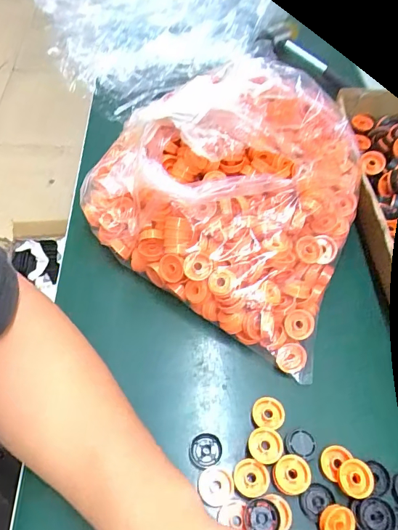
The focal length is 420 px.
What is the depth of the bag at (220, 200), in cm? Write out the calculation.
Edges: (87, 173), (315, 329)
Physical size ≈ 26.9 cm
Size in pixels = √((315 - 87)² + (329 - 173)²) = 276 px
Distance from the camera = focal length · physical size / size in pixels = 420 · 26.9 / 276 = 40.9 cm
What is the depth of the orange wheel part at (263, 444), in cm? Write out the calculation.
Edges: (265, 428), (265, 465)
Physical size ≈ 2.9 cm
Size in pixels = 465 - 428 = 37 px
Distance from the camera = focal length · physical size / size in pixels = 420 · 2.9 / 37 = 32.9 cm
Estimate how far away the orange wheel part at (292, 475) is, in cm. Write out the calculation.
Edges: (291, 454), (291, 496)
Physical size ≈ 3.2 cm
Size in pixels = 496 - 454 = 42 px
Distance from the camera = focal length · physical size / size in pixels = 420 · 3.2 / 42 = 32.0 cm
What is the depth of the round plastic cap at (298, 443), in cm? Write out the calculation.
Edges: (303, 429), (303, 458)
Physical size ≈ 2.3 cm
Size in pixels = 458 - 429 = 29 px
Distance from the camera = focal length · physical size / size in pixels = 420 · 2.3 / 29 = 33.3 cm
